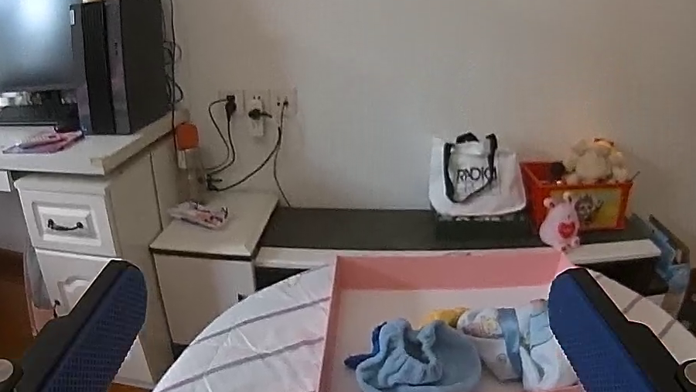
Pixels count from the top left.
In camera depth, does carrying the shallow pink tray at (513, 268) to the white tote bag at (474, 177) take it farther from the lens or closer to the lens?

farther

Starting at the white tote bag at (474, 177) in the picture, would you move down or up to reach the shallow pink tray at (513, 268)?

down

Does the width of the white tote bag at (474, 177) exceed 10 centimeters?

yes

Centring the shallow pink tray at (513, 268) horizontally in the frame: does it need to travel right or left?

left

